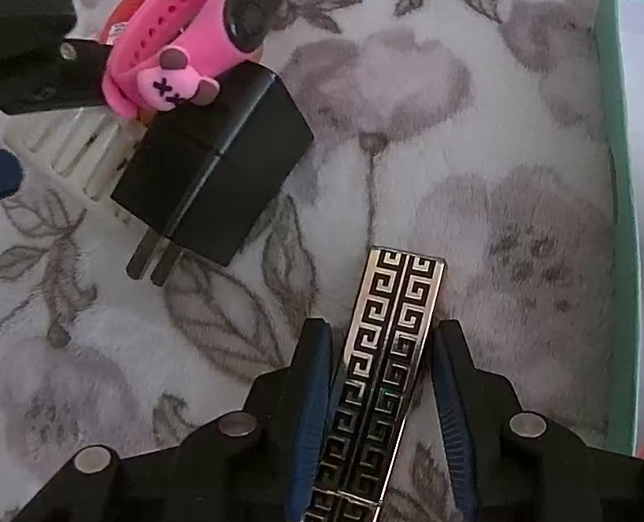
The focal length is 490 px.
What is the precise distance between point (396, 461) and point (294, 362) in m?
0.044

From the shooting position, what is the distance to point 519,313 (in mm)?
122

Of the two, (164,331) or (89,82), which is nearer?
(89,82)

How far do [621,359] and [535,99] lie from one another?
0.275 ft

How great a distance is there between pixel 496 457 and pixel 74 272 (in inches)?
5.97

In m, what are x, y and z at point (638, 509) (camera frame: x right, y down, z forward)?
(0.050, 0.044, 0.061)

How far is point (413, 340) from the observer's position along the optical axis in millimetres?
123

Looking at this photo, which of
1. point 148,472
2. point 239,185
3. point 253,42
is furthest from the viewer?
point 239,185

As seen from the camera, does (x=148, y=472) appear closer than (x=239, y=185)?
Yes

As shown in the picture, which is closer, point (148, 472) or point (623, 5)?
point (148, 472)

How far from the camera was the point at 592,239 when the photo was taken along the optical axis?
0.396 ft

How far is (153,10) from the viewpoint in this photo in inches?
5.08

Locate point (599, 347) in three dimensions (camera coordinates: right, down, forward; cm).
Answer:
(7.3, 2.5, 11.3)

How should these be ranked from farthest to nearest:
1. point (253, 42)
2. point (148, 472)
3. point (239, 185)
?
point (239, 185), point (253, 42), point (148, 472)

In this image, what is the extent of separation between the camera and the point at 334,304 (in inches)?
5.35

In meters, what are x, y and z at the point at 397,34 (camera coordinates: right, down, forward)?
(0.025, -0.078, 0.153)

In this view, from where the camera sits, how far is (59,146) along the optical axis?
0.126 metres

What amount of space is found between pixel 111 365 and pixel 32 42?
10.9 centimetres

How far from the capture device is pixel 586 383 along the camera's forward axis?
0.112 meters

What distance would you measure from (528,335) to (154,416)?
11.3 centimetres

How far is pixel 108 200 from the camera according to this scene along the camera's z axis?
0.134 meters

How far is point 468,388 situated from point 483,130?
3.21 inches

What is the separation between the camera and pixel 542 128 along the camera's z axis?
0.132 m
